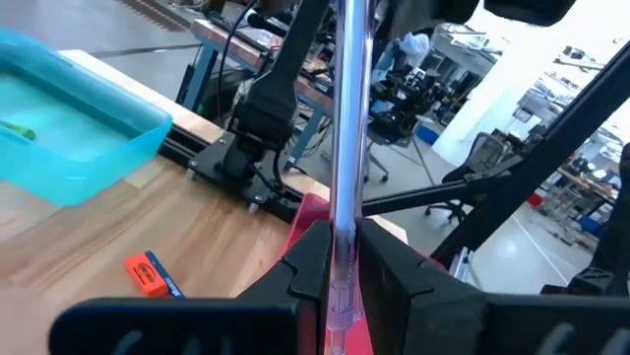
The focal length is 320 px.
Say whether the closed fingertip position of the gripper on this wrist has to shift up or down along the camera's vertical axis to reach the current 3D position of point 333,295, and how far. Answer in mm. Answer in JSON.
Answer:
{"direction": "down", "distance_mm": 19}

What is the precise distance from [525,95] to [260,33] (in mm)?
3904

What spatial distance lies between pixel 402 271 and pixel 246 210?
44.4 centimetres

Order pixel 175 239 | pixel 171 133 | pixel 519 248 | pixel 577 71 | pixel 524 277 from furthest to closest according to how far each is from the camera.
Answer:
pixel 577 71, pixel 519 248, pixel 524 277, pixel 171 133, pixel 175 239

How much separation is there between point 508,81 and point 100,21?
188.23 inches

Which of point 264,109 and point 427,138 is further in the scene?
point 427,138

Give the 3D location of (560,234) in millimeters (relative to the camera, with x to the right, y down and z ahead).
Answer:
(3737, 819, 4843)

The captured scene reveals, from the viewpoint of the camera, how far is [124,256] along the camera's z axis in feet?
1.085

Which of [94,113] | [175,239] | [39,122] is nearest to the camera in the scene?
[175,239]

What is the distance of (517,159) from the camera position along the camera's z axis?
0.425 meters

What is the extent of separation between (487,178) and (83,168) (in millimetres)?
487

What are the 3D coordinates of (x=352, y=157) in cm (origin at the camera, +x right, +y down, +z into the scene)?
(1.1, -0.7, 9.4)

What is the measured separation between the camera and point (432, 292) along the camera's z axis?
2.39 inches

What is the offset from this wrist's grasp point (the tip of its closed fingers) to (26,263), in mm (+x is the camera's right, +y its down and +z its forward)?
(-267, 54, 169)

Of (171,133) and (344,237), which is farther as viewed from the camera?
(171,133)

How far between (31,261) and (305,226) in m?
0.314

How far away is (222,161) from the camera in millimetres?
511

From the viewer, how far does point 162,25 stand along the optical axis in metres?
3.937

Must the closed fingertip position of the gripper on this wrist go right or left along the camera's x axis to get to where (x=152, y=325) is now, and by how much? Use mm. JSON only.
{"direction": "left", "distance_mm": 28}

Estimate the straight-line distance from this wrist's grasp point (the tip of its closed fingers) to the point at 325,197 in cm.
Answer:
53.8

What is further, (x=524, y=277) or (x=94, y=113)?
(x=524, y=277)

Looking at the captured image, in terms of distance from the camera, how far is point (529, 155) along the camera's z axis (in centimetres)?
41.3

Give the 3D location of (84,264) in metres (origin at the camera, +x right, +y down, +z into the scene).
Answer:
(-0.223, 0.080, 0.302)

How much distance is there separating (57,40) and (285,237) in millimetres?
2967

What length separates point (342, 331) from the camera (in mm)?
111

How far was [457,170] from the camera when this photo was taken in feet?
11.301

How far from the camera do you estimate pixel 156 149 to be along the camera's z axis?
0.465 m
